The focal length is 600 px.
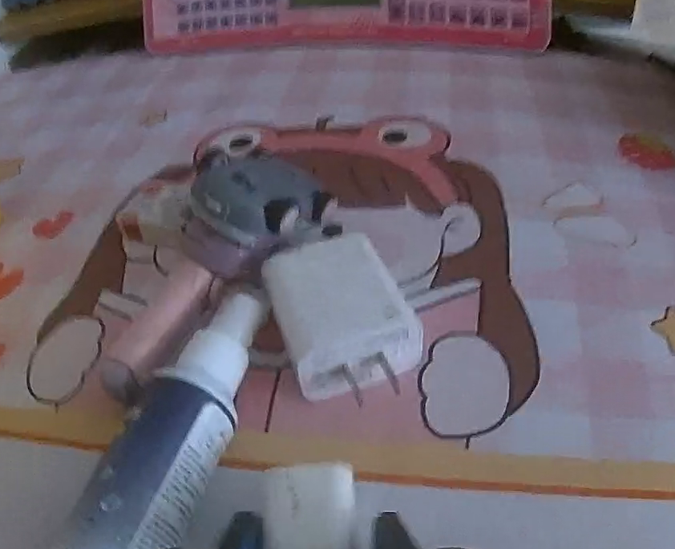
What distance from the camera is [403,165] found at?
0.31 m

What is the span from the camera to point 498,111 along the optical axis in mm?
346

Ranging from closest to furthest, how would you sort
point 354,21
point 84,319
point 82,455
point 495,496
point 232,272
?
point 495,496
point 82,455
point 232,272
point 84,319
point 354,21

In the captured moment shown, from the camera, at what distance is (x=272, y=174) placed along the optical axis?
23.2cm

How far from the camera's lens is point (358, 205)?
28.6 cm

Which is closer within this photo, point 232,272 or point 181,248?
point 232,272

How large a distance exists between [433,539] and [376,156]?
0.675 ft

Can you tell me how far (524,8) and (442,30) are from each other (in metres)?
0.06

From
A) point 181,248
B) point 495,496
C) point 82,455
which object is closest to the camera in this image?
point 495,496

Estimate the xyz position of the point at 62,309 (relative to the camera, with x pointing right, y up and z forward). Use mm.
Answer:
(-125, -12, 254)

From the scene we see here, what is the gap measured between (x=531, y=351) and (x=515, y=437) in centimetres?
3.8

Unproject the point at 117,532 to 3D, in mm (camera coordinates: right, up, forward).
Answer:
(-60, -68, 142)

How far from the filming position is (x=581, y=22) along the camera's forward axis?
0.43 meters

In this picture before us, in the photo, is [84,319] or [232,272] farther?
[84,319]

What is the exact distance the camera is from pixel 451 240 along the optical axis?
26.2 centimetres

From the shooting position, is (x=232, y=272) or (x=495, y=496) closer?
(x=495, y=496)

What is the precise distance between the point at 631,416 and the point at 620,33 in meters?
0.36

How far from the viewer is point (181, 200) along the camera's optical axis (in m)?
0.28

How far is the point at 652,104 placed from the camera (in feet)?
1.16

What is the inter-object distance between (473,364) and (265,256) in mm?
87

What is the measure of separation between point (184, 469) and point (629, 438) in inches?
5.80

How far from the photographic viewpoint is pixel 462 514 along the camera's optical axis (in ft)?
0.56

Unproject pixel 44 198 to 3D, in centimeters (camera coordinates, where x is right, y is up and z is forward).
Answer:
(-17.2, 5.1, 32.6)
